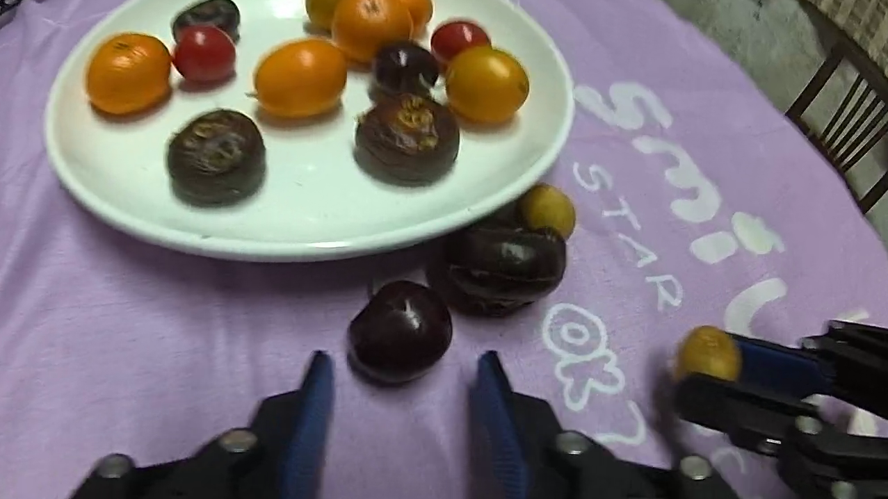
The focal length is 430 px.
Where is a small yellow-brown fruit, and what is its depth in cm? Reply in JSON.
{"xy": [706, 354], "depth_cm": 11.0}
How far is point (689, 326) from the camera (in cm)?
15.1
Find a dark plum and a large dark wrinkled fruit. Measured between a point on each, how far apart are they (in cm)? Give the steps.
Dark plum: at (401, 331), depth ≈ 11.5 cm
Large dark wrinkled fruit: at (498, 263), depth ≈ 12.4 cm
Gap across the image ≈ 3.4 cm
Depth gap = 12.4 - 11.5 = 0.9 cm
Total distance = sqrt(gap across the image^2 + depth gap^2) = sqrt(3.4^2 + 0.9^2) = 3.5 cm
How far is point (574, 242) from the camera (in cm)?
16.9
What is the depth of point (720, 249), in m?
0.177
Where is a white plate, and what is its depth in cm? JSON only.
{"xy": [304, 222], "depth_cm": 14.9}
